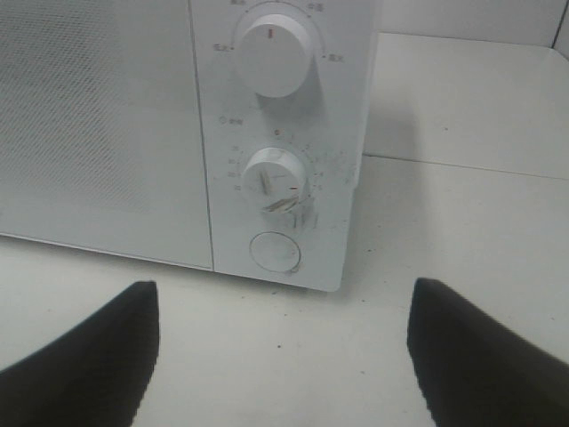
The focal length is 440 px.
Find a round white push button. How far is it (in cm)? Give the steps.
Position in the image: (276, 252)
Opposite edges: (250, 252), (300, 252)
Apparent size = 300 - 250 = 50 px
True size: about 3.6 cm
Depth = focal length * true size / apparent size = 440 * 3.6 / 50 = 31.7 cm
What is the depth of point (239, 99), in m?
0.250
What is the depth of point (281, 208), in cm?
26.4
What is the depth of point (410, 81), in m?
0.771
